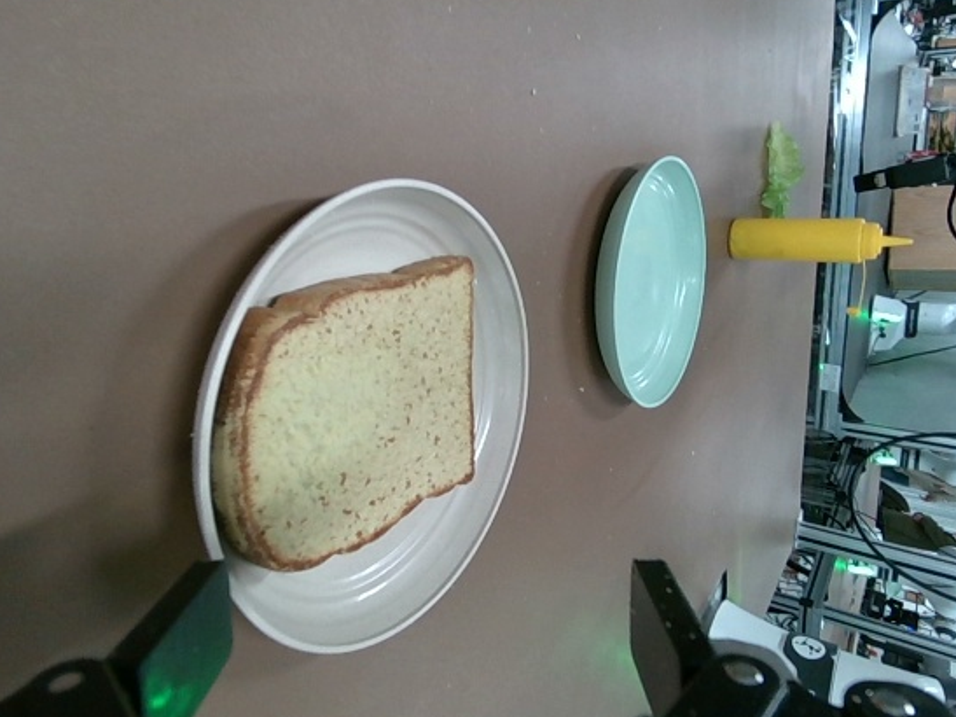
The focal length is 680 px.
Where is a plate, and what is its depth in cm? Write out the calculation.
Location: (343, 605)
Opposite edges: (284, 642), (436, 186)
Apparent size = √((436 - 284)² + (642 - 186)²) = 481 px
Physical size ≈ 19.4 cm
Depth = focal length · physical size / apparent size = 680 · 19.4 / 481 = 27.4 cm
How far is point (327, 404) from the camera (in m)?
0.256
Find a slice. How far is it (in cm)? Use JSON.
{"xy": [343, 427], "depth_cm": 26.5}
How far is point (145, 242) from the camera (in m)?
0.220
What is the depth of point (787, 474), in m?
1.305
